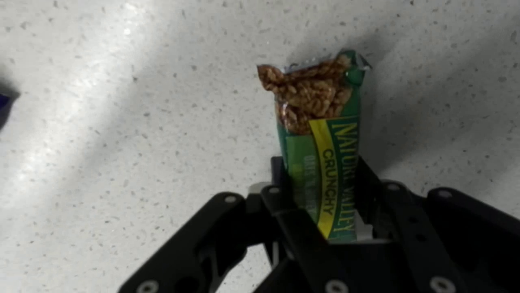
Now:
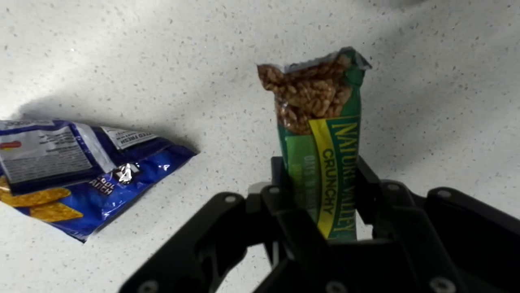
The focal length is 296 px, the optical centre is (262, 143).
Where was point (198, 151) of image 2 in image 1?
[16, 93]
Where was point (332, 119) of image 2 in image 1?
moved
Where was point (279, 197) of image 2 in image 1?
on the gripper
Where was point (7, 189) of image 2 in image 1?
out of view
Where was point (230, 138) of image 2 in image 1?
[55, 59]
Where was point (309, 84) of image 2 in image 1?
moved
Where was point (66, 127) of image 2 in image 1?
out of view
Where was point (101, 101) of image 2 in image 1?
out of view
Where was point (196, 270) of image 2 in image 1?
on the gripper
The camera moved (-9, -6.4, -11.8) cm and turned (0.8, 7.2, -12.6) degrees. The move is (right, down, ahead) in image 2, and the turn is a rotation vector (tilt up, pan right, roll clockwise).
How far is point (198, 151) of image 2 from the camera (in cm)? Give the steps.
Match in image 1: (16, 93)
Lens distortion: small
With the camera's turn undone = (16, 93) rotated by (-0.8, -7.2, 12.6) degrees = (-34, 28)
Shift in x = -34 - 198 = -232 px
Pixels from centre = -34 - 262 = -296 px
Depth = (focal length * move right - pixels from centre * move ahead) / shift = (296 * (-9) - (-296) * (-11.8)) / (-232) = (-2664 - 3492.8) / (-232) = -6156.8 / (-232) = 26.5 cm
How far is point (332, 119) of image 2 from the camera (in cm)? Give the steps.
Match in image 1: it moved, so can't triangulate
Depth by eye ≈ 13.4 cm
